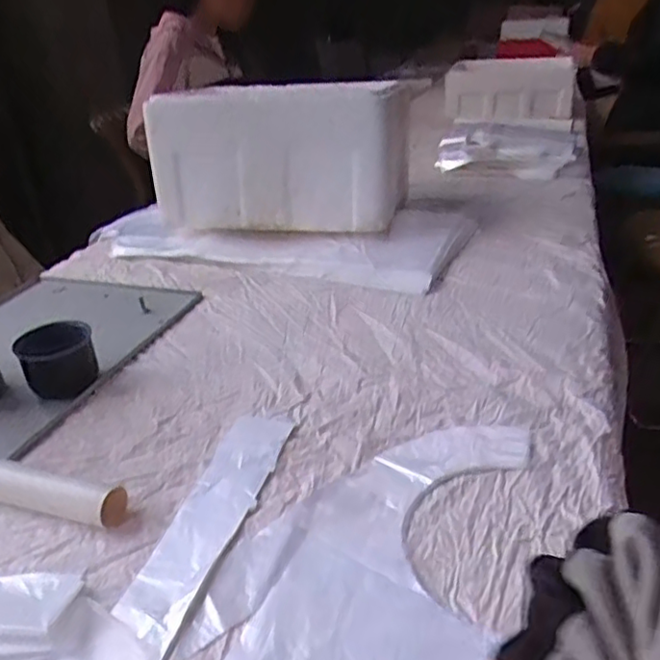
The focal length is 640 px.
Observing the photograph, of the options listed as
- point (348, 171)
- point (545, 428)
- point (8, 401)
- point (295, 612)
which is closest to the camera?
point (295, 612)

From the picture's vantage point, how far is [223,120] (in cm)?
106.6

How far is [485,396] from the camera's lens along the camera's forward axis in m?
0.716

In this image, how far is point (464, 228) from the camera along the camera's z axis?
120.3 cm

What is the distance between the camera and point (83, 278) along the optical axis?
1133 millimetres

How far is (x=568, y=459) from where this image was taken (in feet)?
2.038

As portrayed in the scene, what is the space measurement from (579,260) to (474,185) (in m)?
0.468

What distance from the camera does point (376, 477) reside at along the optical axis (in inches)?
24.03

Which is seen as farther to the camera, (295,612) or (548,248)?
(548,248)

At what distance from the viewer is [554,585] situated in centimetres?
31.8

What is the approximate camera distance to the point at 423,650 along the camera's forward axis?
458 mm

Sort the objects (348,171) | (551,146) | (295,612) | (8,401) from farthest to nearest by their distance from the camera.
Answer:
(551,146) → (348,171) → (8,401) → (295,612)

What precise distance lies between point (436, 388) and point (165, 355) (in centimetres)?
37.0

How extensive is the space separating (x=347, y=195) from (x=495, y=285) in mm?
296

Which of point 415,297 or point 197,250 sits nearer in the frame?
point 415,297

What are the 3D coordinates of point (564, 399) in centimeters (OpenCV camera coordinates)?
(25.9, 7.7, 70.3)

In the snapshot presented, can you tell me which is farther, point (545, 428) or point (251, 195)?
point (251, 195)

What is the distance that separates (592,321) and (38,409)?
72.5 cm

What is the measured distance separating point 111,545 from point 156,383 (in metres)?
0.260

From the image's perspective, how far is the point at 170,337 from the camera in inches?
35.77

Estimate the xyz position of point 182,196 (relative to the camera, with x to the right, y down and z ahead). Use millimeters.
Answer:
(-270, -244, 1164)

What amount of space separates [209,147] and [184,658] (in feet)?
2.785

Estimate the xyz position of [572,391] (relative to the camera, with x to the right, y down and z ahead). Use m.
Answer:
(0.273, 0.069, 0.715)
